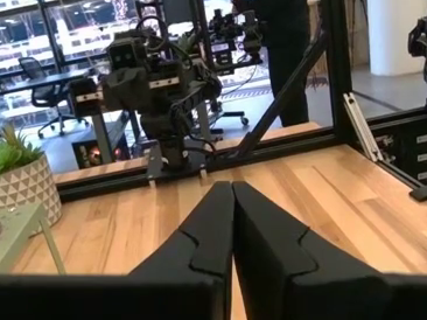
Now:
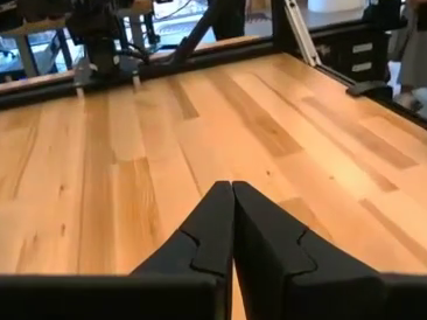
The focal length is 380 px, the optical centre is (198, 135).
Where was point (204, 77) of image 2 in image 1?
[267, 170]
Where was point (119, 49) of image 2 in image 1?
[188, 145]
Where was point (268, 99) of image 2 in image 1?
[330, 199]
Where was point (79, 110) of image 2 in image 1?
[152, 202]
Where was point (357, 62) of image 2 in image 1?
[422, 152]
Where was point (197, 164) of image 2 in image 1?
hidden
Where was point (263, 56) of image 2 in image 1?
[324, 148]
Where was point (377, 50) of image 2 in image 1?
out of view
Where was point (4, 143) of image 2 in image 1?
[87, 233]
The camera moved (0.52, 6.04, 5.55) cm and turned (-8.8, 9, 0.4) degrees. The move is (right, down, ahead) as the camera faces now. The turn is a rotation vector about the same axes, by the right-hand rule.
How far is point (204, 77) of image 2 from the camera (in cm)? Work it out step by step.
Match in image 1: (267, 170)
Lens distortion: small
Without the rotation = (267, 170) rotated by (8.8, -9, -0.4) degrees = (206, 111)
Shift in y = 111 − 77 = 34 px
Pixels from centre = 111 − 135 = -24 px
Depth = (focal length × move down − pixels from centre × move ahead) / shift = (380 × 6.04 − (-24) × 5.55) / 34 = (2295.2 − (-133.2)) / 34 = 2428.4 / 34 = 71.4 cm
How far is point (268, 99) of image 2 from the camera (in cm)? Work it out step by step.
Match in image 1: (330, 199)
Lens distortion: small
Without the rotation = (330, 199) rotated by (8.8, -9, -0.4) degrees = (265, 138)
Shift in y = 138 − 99 = 39 px
Pixels from centre = 138 − 135 = 3 px
Depth = (focal length × move down − pixels from centre × move ahead) / shift = (380 × 6.04 − 3 × 5.55) / 39 = (2295.2 − 16.65) / 39 = 2278.55 / 39 = 58.4 cm
